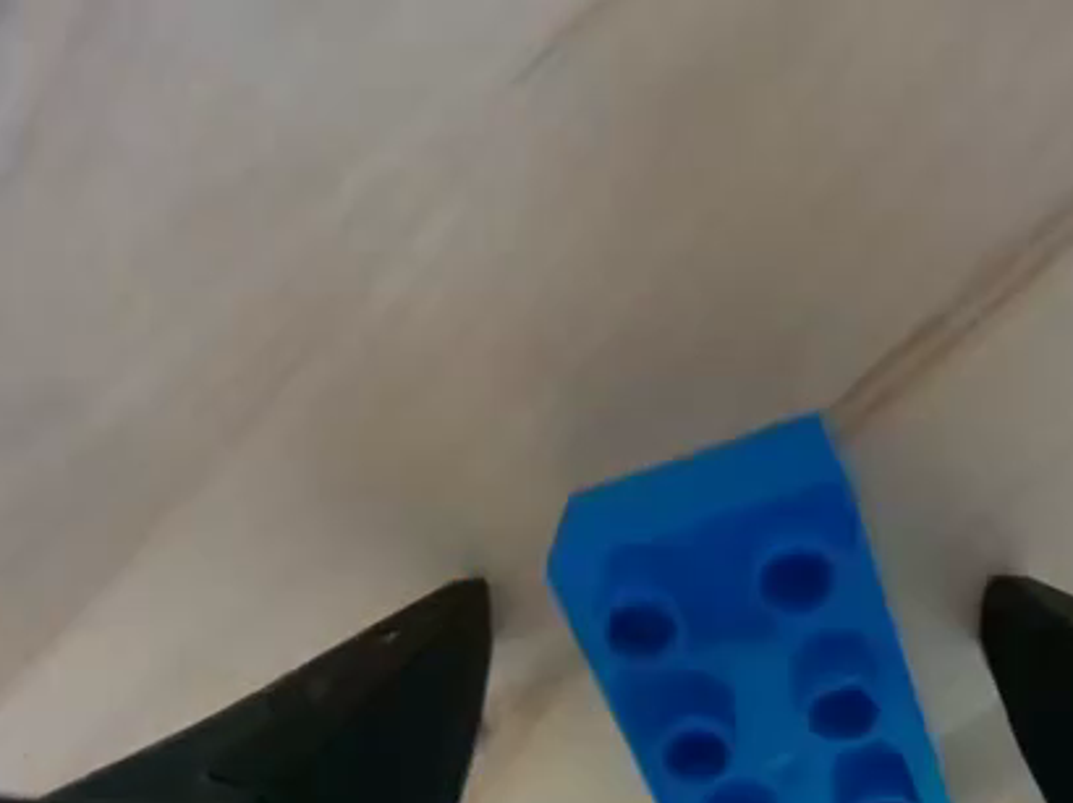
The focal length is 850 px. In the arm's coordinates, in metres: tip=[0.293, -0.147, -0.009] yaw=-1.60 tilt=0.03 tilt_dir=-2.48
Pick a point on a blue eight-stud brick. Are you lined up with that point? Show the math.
Blue eight-stud brick: at (762, 707)
Going straight down, the gripper lands at: (737, 627)
Offset right in the image ≈ 0.001 m
Offset up in the image ≈ 0.002 m
Image right, in the arm's axes = (cos(yaw), sin(yaw)) = (cos(-1.60), sin(-1.60)) = (-0.029, -1.000)
Image up, in the arm's axes = (-sin(yaw), cos(yaw)) = (1.000, -0.029)
Move = offset right × image right + offset up × image up = 0.001 × (-0.029, -1.000) + 0.002 × (1.000, -0.029) = (0.002, -0.001) m
New position = tip + move = (0.293, -0.147) + (0.002, -0.001) = (0.295, -0.148) m
Length of the move = √(0.002² + (-0.001)²) = 0.002 m
Lined up (within 0.02 m)? 0.002 < 0.02, so yes
